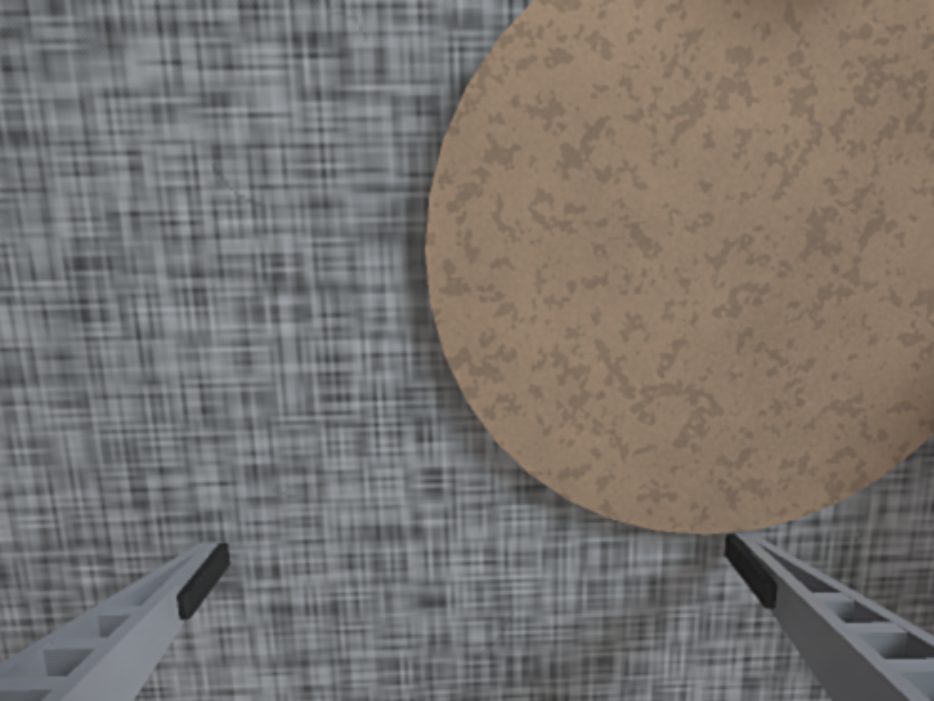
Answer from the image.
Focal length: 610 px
to reach the coaster at (728, 221) do the jaws go right? Answer: Yes
Which vertical way does the arm shift, in its camera's picture, to aim straight at the coaster at (728, 221)? Answer: Go up.
